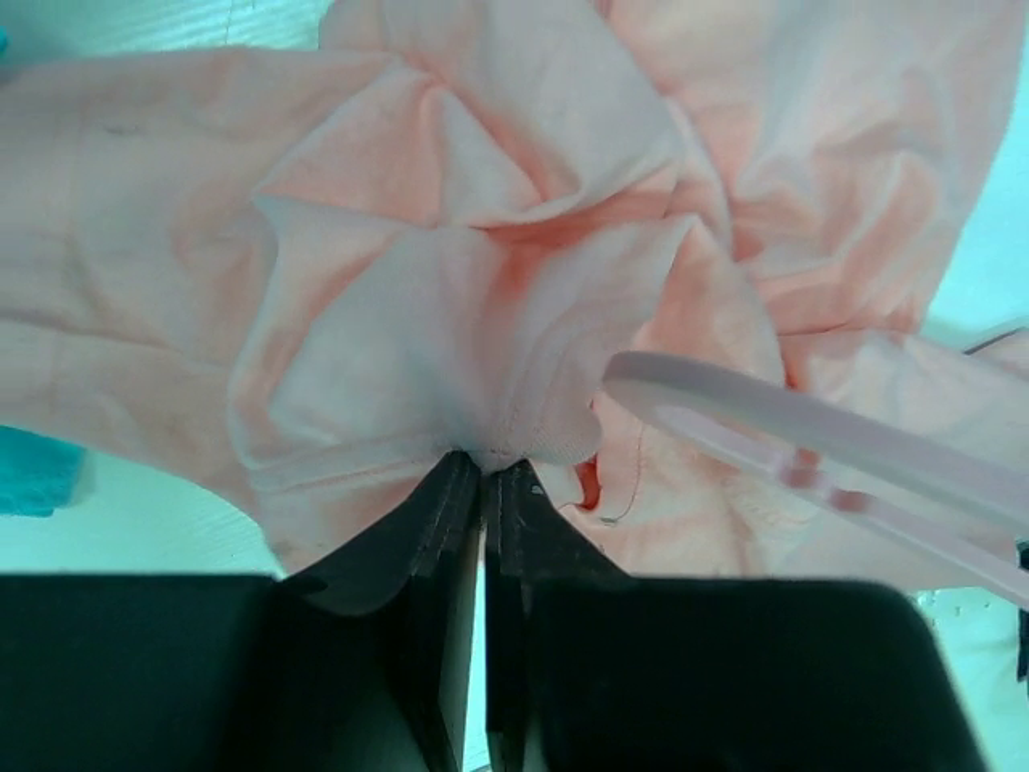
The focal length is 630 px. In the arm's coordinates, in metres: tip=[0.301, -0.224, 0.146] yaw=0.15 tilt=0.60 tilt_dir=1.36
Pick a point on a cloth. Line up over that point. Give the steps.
Cloth: at (301, 274)
Going straight down, the gripper lands at: (485, 466)
Gap right in the image ≈ -0.044 m
Gap up in the image ≈ 0.037 m
Image right, in the arm's axes = (cos(yaw), sin(yaw)) = (cos(0.15), sin(0.15)) = (0.989, 0.149)
Image up, in the arm's axes = (-sin(yaw), cos(yaw)) = (-0.149, 0.989)
Move = gap right × image right + gap up × image up = -0.044 × (0.989, 0.149) + 0.037 × (-0.149, 0.989) = (-0.049, 0.030) m
Target = tip + move = (0.301, -0.224) + (-0.049, 0.030) = (0.252, -0.194) m
Length of the move = √((-0.049)² + 0.030²) = 0.057 m
Lined up already (within 0.02 m)? 0.057 ≥ 0.02, so no
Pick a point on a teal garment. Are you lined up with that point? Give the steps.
Teal garment: at (40, 467)
Going straight down, the gripper lands at: (485, 466)
Gap right in the image ≈ -0.153 m
Gap up in the image ≈ -0.041 m
Image right, in the arm's axes = (cos(yaw), sin(yaw)) = (cos(0.15), sin(0.15)) = (0.989, 0.149)
Image up, in the arm's axes = (-sin(yaw), cos(yaw)) = (-0.149, 0.989)
Move = gap right × image right + gap up × image up = -0.153 × (0.989, 0.149) + (-0.041) × (-0.149, 0.989) = (-0.145, -0.063) m
Target = tip + move = (0.301, -0.224) + (-0.145, -0.063) = (0.156, -0.287) m
Length of the move = √((-0.145)² + (-0.063)²) = 0.158 m
Lined up (within 0.02 m)? 0.158 ≥ 0.02, so no
